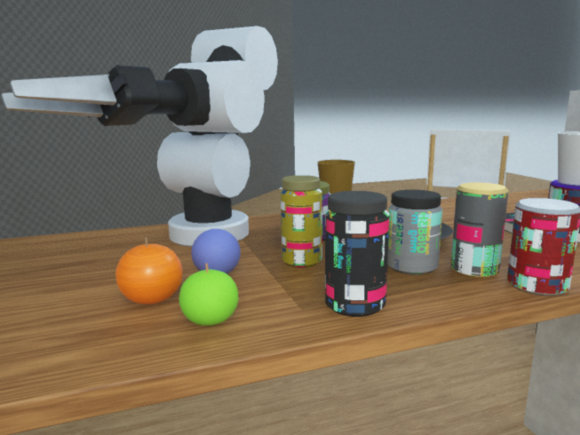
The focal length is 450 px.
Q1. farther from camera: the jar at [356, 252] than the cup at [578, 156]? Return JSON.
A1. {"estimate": false}

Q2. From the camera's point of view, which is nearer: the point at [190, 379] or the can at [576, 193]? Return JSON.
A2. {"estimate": "point at [190, 379]"}

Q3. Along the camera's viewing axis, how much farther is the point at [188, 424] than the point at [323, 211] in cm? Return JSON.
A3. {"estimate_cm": 71.1}

